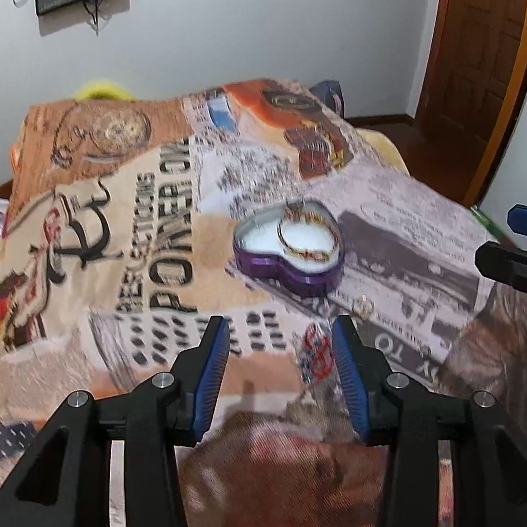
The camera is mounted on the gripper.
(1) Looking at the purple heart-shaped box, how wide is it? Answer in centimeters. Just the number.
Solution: 9.4
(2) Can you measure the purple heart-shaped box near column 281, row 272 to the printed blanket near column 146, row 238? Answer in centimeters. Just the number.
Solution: 14.6
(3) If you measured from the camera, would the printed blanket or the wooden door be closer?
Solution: printed blanket
